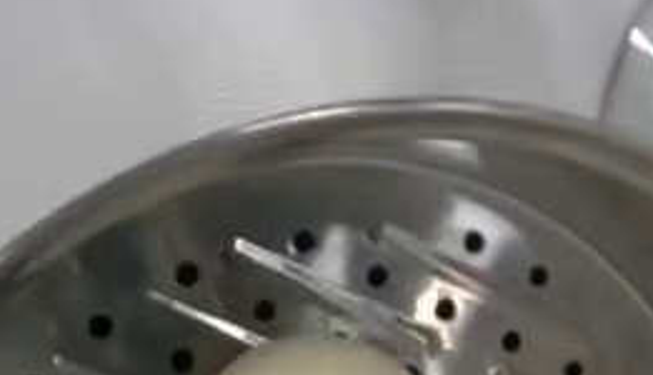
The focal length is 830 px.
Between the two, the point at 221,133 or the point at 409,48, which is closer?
the point at 221,133

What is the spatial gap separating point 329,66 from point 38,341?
227 mm

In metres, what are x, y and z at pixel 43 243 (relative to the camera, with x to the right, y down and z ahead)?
(-0.054, 0.011, 0.156)

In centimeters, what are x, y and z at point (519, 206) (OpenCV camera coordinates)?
(5.9, 0.6, 25.8)

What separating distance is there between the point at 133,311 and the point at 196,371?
25mm

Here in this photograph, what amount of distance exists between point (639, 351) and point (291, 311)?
11.8cm

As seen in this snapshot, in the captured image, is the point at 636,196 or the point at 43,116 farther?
the point at 43,116

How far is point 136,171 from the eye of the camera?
0.162 metres

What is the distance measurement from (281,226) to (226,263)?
19mm

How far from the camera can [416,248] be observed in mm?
250

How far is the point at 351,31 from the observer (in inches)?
16.17

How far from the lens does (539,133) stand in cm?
18.5

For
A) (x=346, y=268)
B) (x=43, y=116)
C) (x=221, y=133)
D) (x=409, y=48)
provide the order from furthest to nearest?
1. (x=409, y=48)
2. (x=43, y=116)
3. (x=346, y=268)
4. (x=221, y=133)

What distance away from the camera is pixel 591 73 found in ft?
1.461

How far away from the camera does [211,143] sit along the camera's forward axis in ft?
0.543

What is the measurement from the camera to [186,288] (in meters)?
0.230

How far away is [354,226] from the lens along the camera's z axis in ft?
0.801

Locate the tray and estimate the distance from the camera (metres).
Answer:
[56,356], 0.218 metres
